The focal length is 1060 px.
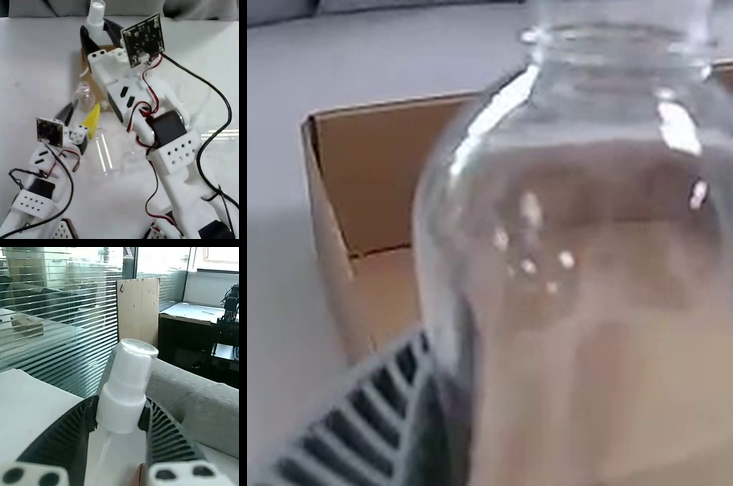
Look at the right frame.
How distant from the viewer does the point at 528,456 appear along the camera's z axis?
0.364 feet

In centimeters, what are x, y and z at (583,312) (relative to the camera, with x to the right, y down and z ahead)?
(0.9, 0.7, 10.5)

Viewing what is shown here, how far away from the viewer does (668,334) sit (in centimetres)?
10.5

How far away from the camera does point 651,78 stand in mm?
112

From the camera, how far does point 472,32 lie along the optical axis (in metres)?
0.51

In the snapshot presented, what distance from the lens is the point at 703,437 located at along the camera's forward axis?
110 millimetres

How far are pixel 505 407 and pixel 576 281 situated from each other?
16 millimetres

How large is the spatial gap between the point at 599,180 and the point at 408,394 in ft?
0.10

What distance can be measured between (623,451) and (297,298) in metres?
0.25

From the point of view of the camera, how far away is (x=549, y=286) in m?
0.10

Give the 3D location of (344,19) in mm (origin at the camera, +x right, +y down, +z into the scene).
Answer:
(-71, -110, 528)

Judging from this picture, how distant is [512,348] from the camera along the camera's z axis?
0.11 metres

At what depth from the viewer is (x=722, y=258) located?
0.10 m

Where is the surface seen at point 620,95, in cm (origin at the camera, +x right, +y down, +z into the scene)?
(1.4, -1.6, 11.2)

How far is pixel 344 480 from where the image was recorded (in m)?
0.10

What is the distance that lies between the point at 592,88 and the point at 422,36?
40.8cm
